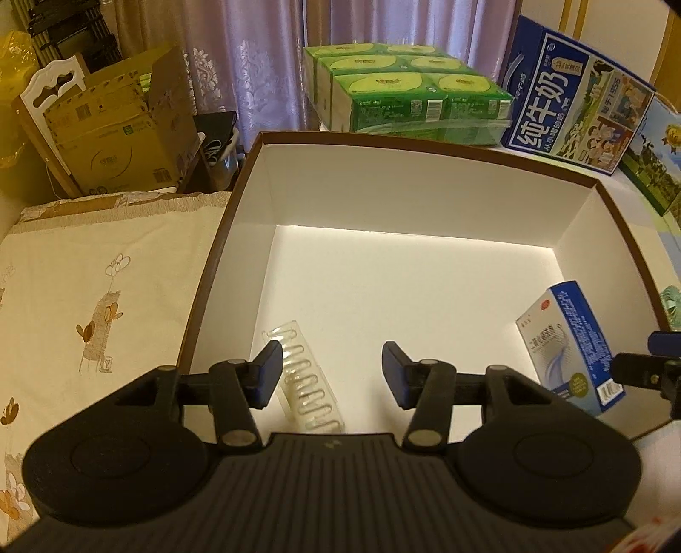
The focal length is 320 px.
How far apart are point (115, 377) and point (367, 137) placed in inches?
24.07

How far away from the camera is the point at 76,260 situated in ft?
2.156

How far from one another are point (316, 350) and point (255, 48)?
1.404m

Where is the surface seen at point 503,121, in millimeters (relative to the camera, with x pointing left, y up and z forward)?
(-261, 230, 400)

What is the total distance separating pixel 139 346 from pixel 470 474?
25.47 inches

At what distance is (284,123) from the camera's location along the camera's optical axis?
145.8 cm

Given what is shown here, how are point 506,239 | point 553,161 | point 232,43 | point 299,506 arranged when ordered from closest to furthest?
1. point 299,506
2. point 506,239
3. point 553,161
4. point 232,43

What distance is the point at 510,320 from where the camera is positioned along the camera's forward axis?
0.909 feet

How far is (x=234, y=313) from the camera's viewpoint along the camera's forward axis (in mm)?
214

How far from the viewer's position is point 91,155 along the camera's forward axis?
28.30 inches

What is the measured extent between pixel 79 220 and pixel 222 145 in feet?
2.218

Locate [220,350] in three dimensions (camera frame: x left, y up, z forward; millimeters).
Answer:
(71, -50, 186)

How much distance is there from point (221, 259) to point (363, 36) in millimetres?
1343

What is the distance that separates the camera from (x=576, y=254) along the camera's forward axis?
0.922ft

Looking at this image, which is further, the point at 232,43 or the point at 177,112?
the point at 232,43

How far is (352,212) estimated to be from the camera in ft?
1.029

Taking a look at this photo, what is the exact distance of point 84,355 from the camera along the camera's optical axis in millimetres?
514

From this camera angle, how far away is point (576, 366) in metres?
0.191

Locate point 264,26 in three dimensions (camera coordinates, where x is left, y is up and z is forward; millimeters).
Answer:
(294, 1047, 1041)

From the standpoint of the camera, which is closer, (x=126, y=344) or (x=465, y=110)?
(x=465, y=110)

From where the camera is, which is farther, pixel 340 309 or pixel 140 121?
pixel 140 121

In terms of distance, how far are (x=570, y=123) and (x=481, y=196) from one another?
32.3cm

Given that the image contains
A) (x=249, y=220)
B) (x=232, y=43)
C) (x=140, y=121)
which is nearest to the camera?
(x=249, y=220)
